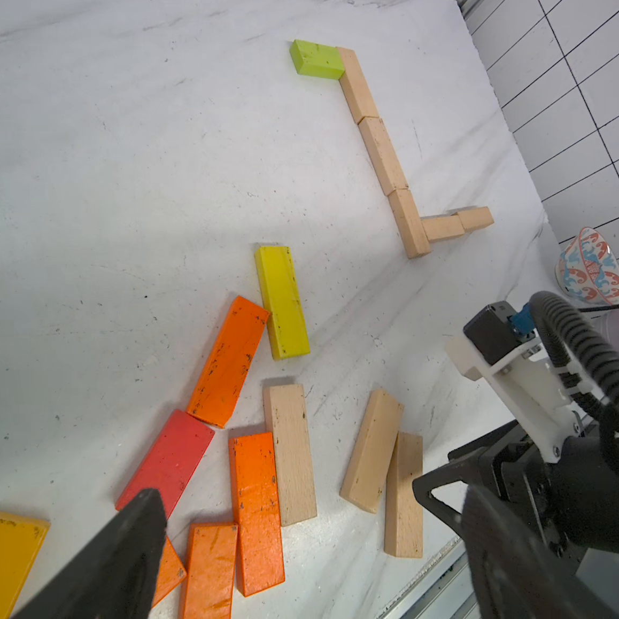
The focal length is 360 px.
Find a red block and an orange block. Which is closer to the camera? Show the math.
Red block: at (168, 466), depth: about 22.1 cm
Orange block: at (253, 468), depth: about 24.6 cm
Compare the depths: 22.1 < 24.6
Closer to the camera: red block
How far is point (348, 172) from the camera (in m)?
0.397
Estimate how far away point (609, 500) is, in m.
0.189
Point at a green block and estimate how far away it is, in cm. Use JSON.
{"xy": [317, 59], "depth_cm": 40.2}
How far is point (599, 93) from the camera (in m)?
0.595
